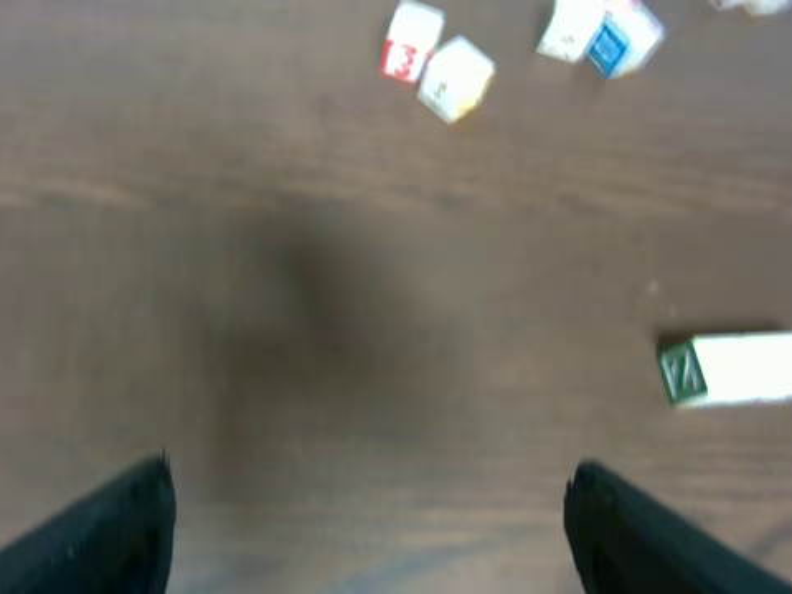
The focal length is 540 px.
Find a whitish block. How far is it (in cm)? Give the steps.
Position in the image: (769, 365)
Edge pixels: (755, 334), (759, 401)
Apparent size = √((759 - 755)² + (401 - 334)²) = 67 px
Physical size ≈ 3.5 cm
Distance = focal length × physical size / apparent size = 540 × 3.5 / 67 = 28.2 cm
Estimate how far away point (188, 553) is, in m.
0.230
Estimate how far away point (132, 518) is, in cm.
8.0
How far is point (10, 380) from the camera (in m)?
0.247
